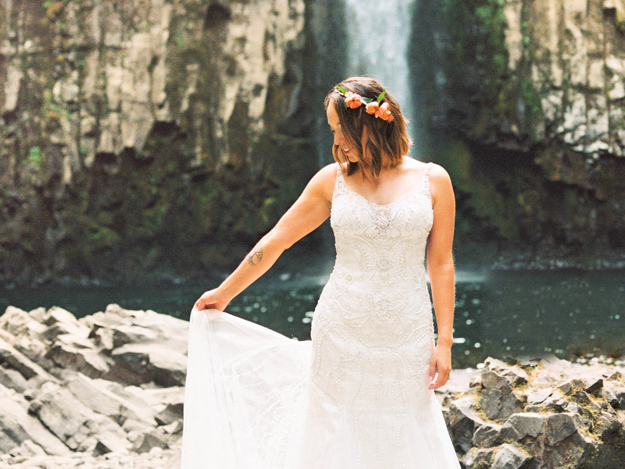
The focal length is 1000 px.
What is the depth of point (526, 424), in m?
4.719
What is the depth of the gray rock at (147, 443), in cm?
660.5
